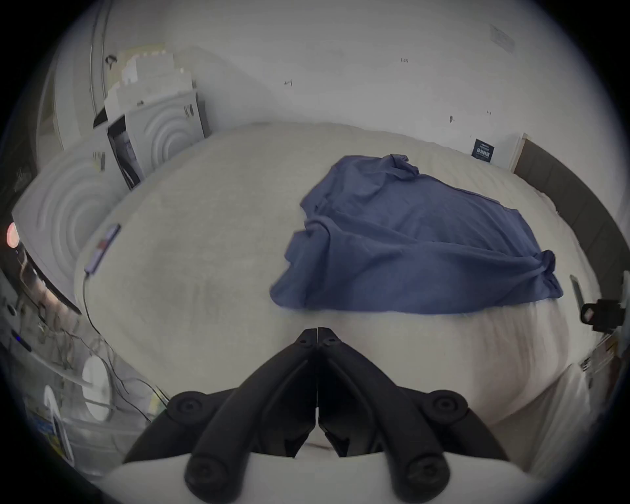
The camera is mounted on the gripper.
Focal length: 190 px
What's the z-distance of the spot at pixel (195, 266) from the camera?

around 24.5 centimeters

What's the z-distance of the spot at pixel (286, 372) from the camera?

around 6.7 centimeters

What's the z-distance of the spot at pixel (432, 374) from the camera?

around 14.8 centimeters

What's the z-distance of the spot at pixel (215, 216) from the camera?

around 31.9 centimeters

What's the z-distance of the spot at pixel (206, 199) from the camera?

around 35.8 centimeters

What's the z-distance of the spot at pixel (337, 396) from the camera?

around 7.2 centimeters

